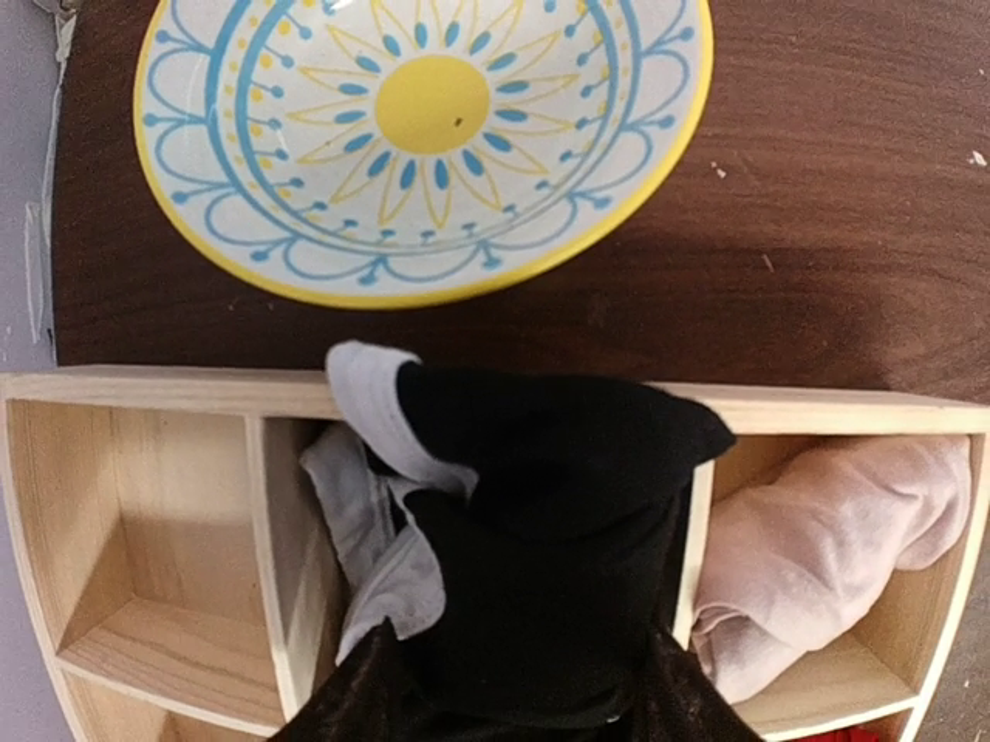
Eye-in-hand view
- Say whether the arm needs to shift left or right to align with the box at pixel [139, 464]. Format: JSON
- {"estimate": "left"}
- distance camera the box
(in cm) Format: JSON
- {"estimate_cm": 14.1}
- How far should the end effector advance along its axis to be level with the patterned bowl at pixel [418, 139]? (in cm) Format: JSON
- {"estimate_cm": 7.9}
- How far do I shift left or right to line up with the black underwear? (in cm) Format: JSON Count right as positive.
- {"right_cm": 0.4}
